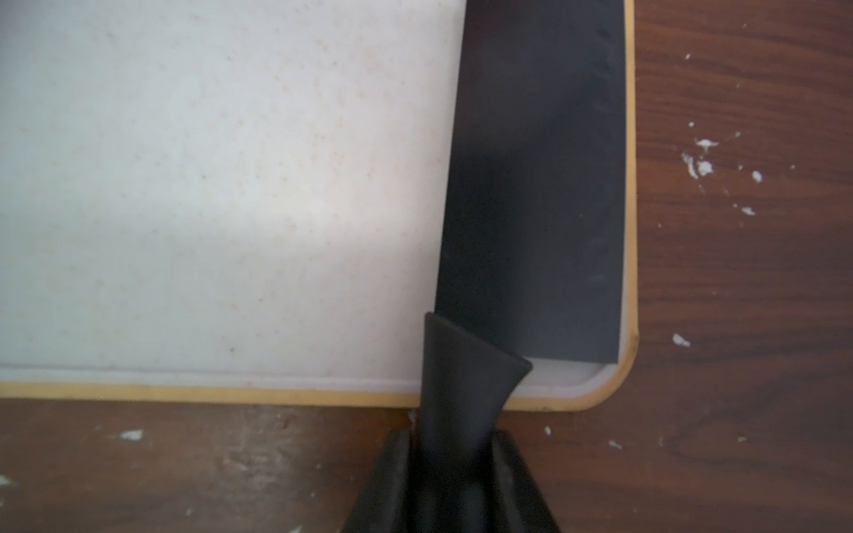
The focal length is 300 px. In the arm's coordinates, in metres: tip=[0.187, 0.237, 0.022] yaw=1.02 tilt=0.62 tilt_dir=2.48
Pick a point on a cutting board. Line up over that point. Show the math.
Cutting board: pixel (208, 184)
Going straight down, the gripper lands at: (435, 437)
Offset right in the picture: about -0.078 m
Offset up in the picture: about 0.078 m
Picture right, in the arm's axes = (cos(yaw), sin(yaw)) = (cos(1.02), sin(1.02)) = (0.523, 0.852)
Picture up, in the arm's axes = (-sin(yaw), cos(yaw)) = (-0.852, 0.523)
Move = offset right * picture right + offset up * picture up = -0.078 * (0.523, 0.852) + 0.078 * (-0.852, 0.523) = (-0.107, -0.026) m
Goal = tip + move = (0.187, 0.237) + (-0.107, -0.026) = (0.080, 0.211) m
Length of the move = sqrt((-0.107)^2 + (-0.026)^2) = 0.110 m
Lined up to begin with (within 0.02 m)? 0.110 >= 0.02, so no
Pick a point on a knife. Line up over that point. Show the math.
Knife: pixel (535, 184)
Going straight down, the gripper lands at: (435, 437)
Offset right in the picture: about 0.036 m
Offset up in the picture: about 0.081 m
Picture right, in the arm's axes = (cos(yaw), sin(yaw)) = (cos(1.02), sin(1.02)) = (0.523, 0.852)
Picture up, in the arm's axes = (-sin(yaw), cos(yaw)) = (-0.852, 0.523)
Move = offset right * picture right + offset up * picture up = 0.036 * (0.523, 0.852) + 0.081 * (-0.852, 0.523) = (-0.050, 0.073) m
Goal = tip + move = (0.187, 0.237) + (-0.050, 0.073) = (0.137, 0.310) m
Length of the move = sqrt((-0.050)^2 + 0.073^2) = 0.088 m
Lined up to begin with (within 0.02 m)? 0.088 >= 0.02, so no
